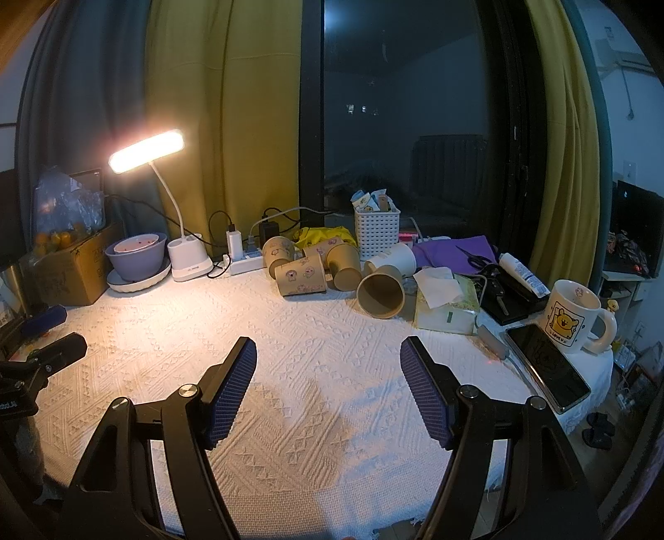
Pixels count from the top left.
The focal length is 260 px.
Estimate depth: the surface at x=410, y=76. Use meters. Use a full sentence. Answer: The distance from the camera to the surface at x=410, y=76 is 0.610 meters.
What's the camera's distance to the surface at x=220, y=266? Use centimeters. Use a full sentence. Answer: Measured from the camera, the surface at x=220, y=266 is 57.1 centimeters away.
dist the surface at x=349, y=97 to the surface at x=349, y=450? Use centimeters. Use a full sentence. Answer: The surface at x=349, y=450 lies at a distance from the surface at x=349, y=97 of about 74.9 centimeters.
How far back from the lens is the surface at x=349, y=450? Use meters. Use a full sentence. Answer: The distance between the lens and the surface at x=349, y=450 is 0.193 meters.
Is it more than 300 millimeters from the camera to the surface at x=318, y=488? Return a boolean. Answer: False
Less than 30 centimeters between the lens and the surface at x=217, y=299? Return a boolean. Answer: False
